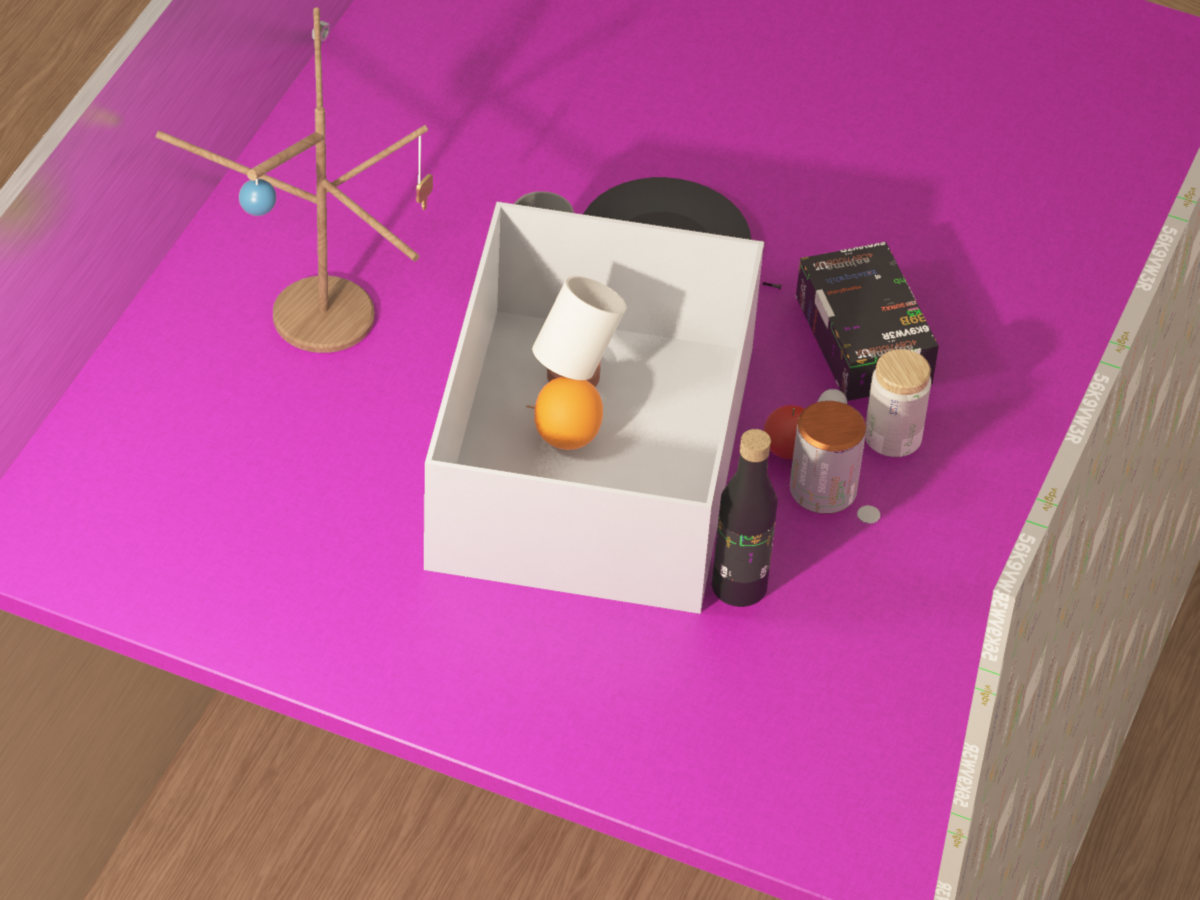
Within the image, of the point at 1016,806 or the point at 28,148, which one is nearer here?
the point at 1016,806

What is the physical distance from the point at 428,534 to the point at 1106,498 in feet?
2.363

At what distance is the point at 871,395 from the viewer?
3.968m

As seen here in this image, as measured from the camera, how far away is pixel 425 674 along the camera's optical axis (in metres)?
3.772

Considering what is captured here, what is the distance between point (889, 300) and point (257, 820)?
1197 mm

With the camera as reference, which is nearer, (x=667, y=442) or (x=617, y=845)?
(x=667, y=442)

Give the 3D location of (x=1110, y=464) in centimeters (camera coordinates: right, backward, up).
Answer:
(50.2, -355.2, -1.4)

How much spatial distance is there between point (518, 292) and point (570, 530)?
0.419 metres

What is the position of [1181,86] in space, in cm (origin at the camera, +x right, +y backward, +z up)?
(71.7, -444.9, 44.8)

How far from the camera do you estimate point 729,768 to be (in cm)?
370.7

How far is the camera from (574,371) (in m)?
3.950

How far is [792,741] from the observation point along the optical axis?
373.4 cm

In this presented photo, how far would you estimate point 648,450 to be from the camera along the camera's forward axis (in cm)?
399.6

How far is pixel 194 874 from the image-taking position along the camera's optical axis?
15.281 feet

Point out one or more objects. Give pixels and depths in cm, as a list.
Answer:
- coin [868, 514]: 394.8 cm
- box [861, 313]: 406.8 cm

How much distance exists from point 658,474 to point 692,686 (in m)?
0.296

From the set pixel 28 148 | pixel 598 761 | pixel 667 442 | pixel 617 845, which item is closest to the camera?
pixel 598 761

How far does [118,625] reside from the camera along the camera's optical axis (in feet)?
12.461
